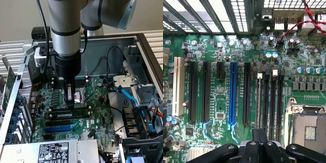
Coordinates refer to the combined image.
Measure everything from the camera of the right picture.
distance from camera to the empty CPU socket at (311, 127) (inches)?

Approximately 7.6in.

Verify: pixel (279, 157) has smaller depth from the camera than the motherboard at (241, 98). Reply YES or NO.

YES

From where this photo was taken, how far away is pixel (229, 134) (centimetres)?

Depth: 20.2cm.

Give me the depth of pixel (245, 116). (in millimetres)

195mm, roughly.

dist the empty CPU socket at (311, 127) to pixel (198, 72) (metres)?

Roughly 0.190m.

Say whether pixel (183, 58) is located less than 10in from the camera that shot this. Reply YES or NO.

YES

